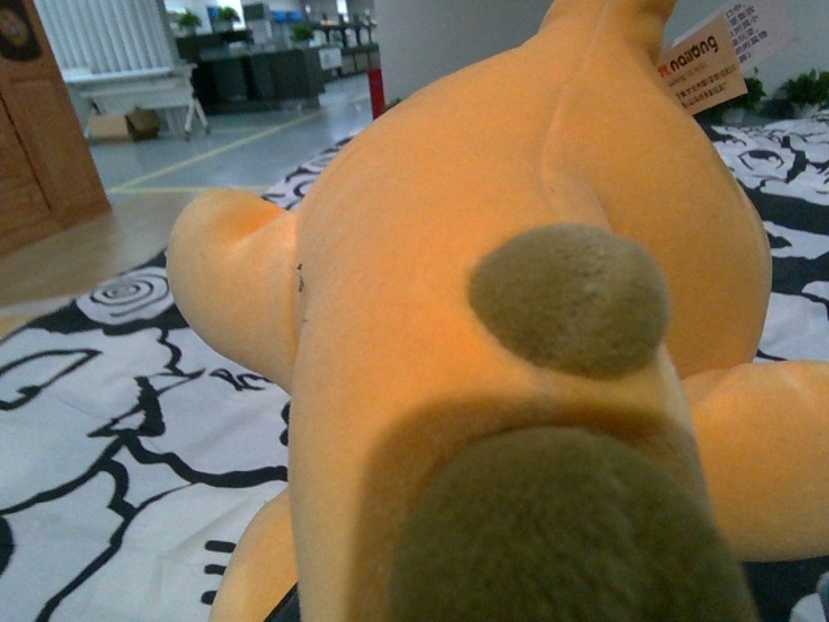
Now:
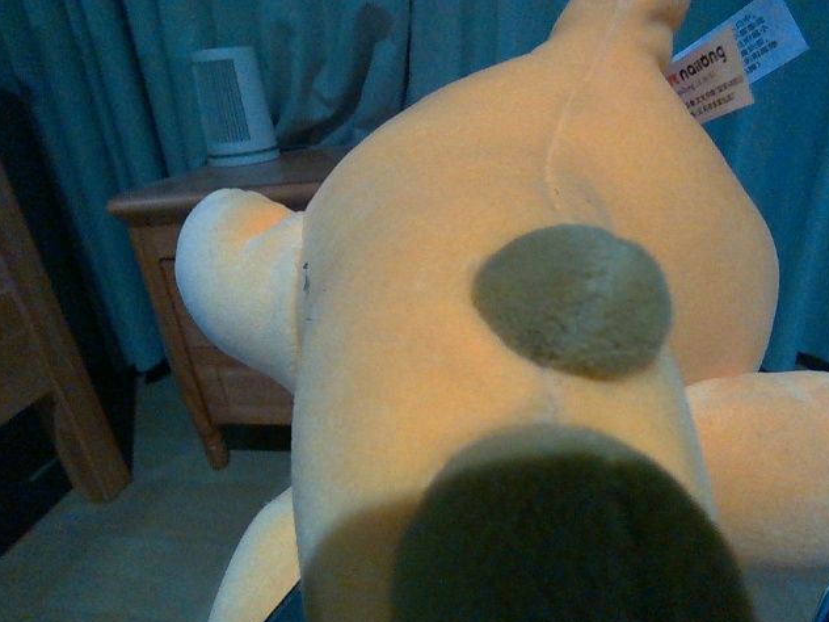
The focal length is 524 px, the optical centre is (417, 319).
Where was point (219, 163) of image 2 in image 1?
hidden
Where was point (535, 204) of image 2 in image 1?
moved
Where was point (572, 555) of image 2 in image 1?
on the gripper
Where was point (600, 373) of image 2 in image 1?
moved
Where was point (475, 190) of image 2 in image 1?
moved
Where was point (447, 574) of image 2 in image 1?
on the gripper
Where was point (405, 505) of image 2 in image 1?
moved
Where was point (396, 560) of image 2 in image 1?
on the gripper
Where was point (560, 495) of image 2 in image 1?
on the gripper
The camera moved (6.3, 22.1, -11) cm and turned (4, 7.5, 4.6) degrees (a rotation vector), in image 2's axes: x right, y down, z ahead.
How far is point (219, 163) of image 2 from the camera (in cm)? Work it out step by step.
In image 1: hidden, so can't triangulate
Depth by eye ≈ 90.9 cm
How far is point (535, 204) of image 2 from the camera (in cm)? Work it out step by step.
In image 1: it moved, so can't triangulate
Depth by eye ≈ 7.9 cm
